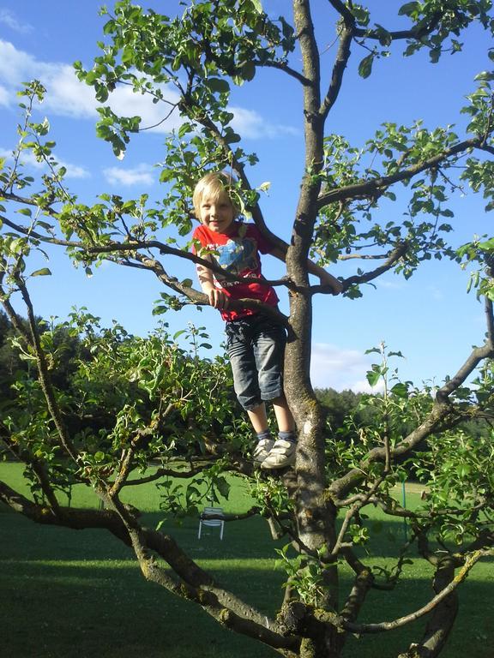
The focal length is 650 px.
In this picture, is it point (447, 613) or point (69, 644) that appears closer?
point (447, 613)

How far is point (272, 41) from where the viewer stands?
3.12 metres

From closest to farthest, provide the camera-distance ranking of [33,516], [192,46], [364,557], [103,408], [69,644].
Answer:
[33,516] → [192,46] → [103,408] → [69,644] → [364,557]

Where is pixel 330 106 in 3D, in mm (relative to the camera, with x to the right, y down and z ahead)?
(412, -1096, 3184)

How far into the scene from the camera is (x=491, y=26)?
3.35 meters

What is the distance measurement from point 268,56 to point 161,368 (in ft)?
5.17

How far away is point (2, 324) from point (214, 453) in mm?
32860

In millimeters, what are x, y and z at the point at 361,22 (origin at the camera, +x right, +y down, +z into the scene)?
(554, -1485, 3131)

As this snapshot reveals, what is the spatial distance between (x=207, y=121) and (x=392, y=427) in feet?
5.56

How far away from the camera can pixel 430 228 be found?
4.15m

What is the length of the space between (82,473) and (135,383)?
762 mm

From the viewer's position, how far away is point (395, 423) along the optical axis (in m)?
2.91

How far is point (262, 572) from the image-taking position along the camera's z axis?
16.1 meters

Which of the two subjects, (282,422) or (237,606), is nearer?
(237,606)

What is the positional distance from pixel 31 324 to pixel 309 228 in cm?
151

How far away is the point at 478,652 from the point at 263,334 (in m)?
8.48

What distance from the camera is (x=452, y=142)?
3947 millimetres

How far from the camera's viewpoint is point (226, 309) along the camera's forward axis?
2.93 m

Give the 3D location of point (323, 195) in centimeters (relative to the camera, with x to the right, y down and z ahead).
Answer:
(38, -66, 320)

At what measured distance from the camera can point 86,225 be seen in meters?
2.66

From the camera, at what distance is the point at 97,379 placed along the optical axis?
3.63 metres

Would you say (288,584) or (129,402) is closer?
(288,584)

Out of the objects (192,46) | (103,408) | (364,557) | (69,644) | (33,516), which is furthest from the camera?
(364,557)
